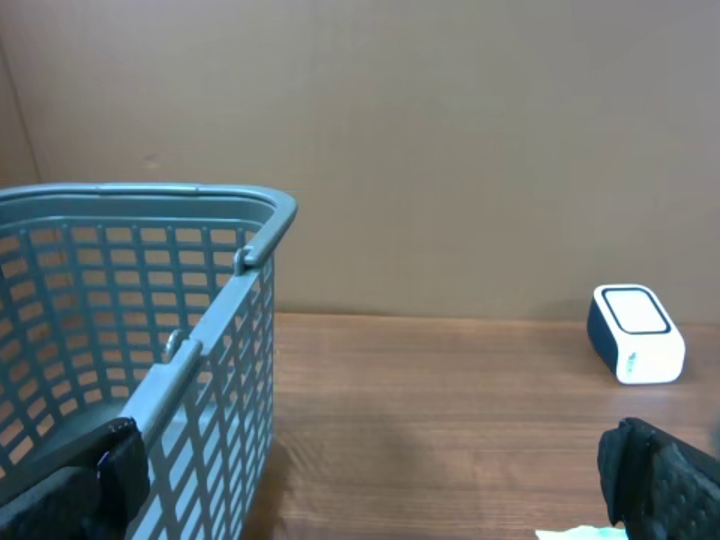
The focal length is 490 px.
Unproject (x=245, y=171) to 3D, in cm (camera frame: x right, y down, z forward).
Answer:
(-16.6, -14.3, 71.5)

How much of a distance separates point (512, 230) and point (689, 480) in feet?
2.181

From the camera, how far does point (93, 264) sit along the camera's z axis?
0.499 meters

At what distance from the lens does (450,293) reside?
0.761 meters

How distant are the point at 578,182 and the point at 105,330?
2.046ft

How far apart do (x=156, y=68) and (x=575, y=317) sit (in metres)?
0.712

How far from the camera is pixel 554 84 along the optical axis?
2.021 ft

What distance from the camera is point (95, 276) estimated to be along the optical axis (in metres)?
0.524

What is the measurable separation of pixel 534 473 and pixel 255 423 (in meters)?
0.294

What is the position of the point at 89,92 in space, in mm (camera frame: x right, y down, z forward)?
(-377, -248, 690)

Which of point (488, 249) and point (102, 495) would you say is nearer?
point (102, 495)

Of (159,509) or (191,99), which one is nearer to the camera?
(159,509)

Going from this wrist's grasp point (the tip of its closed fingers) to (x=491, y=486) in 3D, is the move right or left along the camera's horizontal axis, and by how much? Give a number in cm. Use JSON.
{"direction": "right", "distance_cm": 12.9}

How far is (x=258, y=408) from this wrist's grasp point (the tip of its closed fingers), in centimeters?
34.0

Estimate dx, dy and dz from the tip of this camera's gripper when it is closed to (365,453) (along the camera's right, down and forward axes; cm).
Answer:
(0.3, 16.5, 43.1)

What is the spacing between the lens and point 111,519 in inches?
3.40

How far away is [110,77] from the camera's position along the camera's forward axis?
2.226 feet

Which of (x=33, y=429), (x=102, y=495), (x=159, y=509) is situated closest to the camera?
(x=102, y=495)

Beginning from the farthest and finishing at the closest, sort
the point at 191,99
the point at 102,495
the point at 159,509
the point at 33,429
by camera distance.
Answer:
the point at 191,99, the point at 33,429, the point at 159,509, the point at 102,495

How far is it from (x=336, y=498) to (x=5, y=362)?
0.342m

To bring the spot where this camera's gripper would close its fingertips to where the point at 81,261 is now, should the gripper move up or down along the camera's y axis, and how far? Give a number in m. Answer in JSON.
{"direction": "up", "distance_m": 0.043}

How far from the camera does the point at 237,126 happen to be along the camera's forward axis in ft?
2.256

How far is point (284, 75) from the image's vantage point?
0.651m

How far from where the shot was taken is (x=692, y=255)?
27.18 inches

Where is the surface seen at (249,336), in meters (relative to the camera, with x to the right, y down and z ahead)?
(-0.078, 0.047, 0.349)

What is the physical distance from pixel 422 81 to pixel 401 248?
0.238 metres
